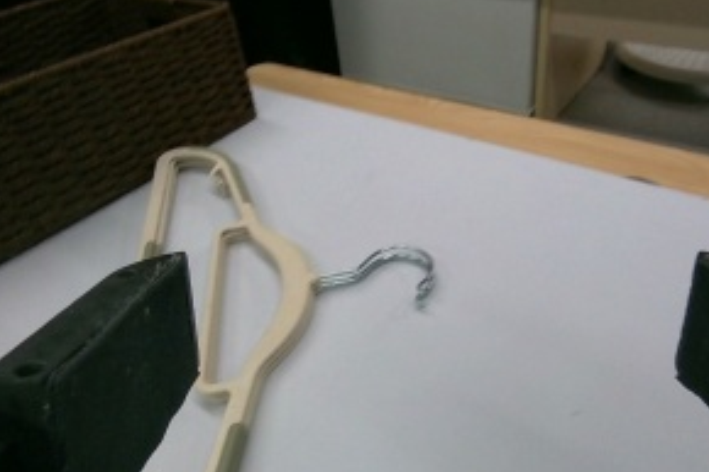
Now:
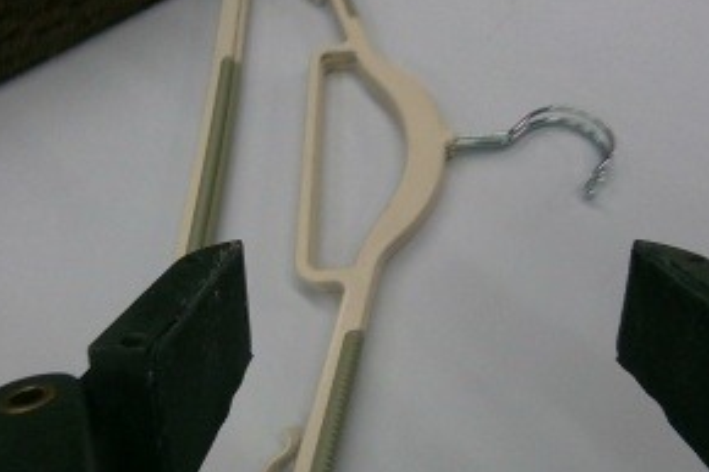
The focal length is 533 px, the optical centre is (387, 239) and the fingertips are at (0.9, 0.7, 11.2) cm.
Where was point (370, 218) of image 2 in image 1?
[255, 343]
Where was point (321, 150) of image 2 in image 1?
[220, 300]
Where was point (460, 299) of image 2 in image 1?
[323, 393]
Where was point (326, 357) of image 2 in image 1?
[214, 446]
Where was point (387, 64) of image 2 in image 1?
[270, 232]
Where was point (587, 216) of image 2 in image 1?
[422, 322]
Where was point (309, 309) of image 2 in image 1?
[206, 417]
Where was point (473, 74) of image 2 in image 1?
[335, 232]
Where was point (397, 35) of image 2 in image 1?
[281, 211]
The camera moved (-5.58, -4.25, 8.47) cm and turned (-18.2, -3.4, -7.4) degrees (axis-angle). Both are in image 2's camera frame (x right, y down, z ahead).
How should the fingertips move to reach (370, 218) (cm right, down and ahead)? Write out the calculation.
Match in image 1: (255, 343)
Lens distortion: small
Without the rotation = (255, 343) rotated by (18.2, 3.4, 7.4) degrees = (288, 157)
Disparity in x = 288 - 370 = -82 px
Pixels from centre = 288 - 387 = -99 px
Depth = (focal length · move right - pixels from centre · move ahead) / disparity = (533 · (-5.58) - (-99) · 8.47) / (-82) = (-2974.14 - (-838.53)) / (-82) = -2135.61 / (-82) = 26.0 cm
Right of the camera = (x - centre x) · depth / focal length = (370 - 387) · 26.0 / 533 = -0.8 cm
Down from the camera = (y - centre y) · depth / focal length = (218 - 239) · 26.0 / 533 = -1.0 cm
Offset = (right, down, depth) - fingertips = (-0.8, -1.0, 26.0) - (0.9, 0.7, 11.2) = (-1.7, -1.7, 14.8) cm
If I closed now, would that point be between the fingertips? no
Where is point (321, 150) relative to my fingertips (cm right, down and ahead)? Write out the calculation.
Match in image 1: (220, 300)
Lens distortion: small
Without the rotation = (220, 300) rotated by (18.2, 3.4, 7.4) degrees = (256, 109)
Disparity in x = 256 - 321 = -65 px
Pixels from centre = 256 - 387 = -131 px
Depth = (focal length · move right - pixels from centre · move ahead) / disparity = (533 · (-5.58) - (-131) · 8.47) / (-65) = (-2974.14 - (-1109.57)) / (-65) = -1864.57 / (-65) = 28.7 cm
Right of the camera = (x - centre x) · depth / focal length = (321 - 387) · 28.7 / 533 = -3.6 cm
Down from the camera = (y - centre y) · depth / focal length = (150 - 239) · 28.7 / 533 = -4.8 cm
Offset = (right, down, depth) - fingertips = (-3.6, -4.8, 28.7) - (0.9, 0.7, 11.2) = (-4.5, -5.5, 17.5) cm
If I closed now, would that point be between the fingertips? no
